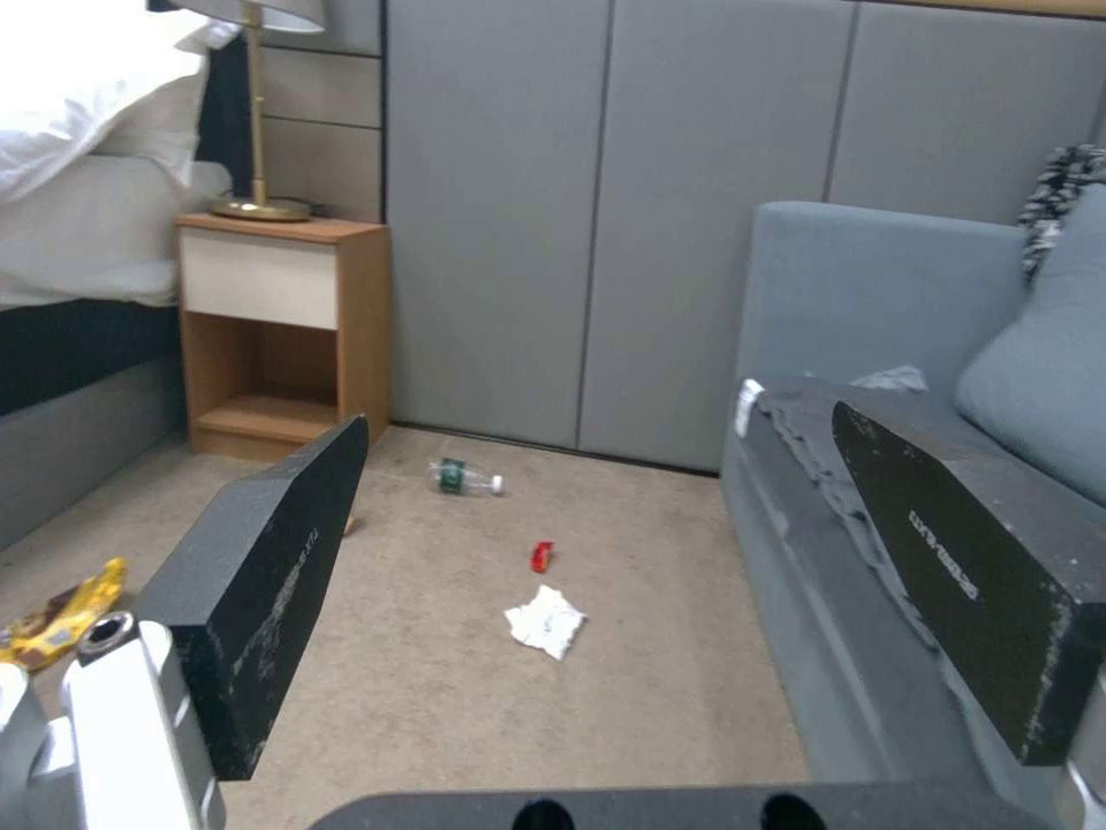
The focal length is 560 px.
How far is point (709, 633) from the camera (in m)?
1.030
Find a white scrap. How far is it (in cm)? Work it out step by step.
Position in the image: (543, 624)
Endpoints: (521, 606), (572, 635)
Span in the image = sqrt((572 - 521)^2 + (635 - 606)^2) = 59 px
Actual span ≈ 10.2 cm
Distance from the camera = focal length * actual span / span in the image = 560 * 10.2 / 59 = 96.8 cm
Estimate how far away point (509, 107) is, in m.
1.327
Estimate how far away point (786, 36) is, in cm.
119.3
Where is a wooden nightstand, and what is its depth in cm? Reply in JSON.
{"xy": [286, 303], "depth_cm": 128.8}
